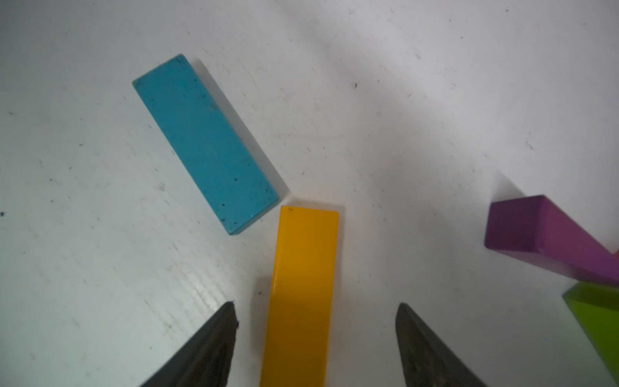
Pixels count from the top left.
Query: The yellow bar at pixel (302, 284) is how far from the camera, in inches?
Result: about 4.0 inches
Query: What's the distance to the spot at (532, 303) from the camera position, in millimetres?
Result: about 124 millimetres
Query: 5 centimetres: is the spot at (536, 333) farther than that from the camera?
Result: yes
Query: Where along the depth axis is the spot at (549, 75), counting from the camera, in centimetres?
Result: about 14.7 centimetres
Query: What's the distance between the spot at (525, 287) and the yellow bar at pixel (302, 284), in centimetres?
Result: about 13.1 centimetres
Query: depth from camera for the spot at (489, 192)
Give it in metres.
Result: about 0.131 metres
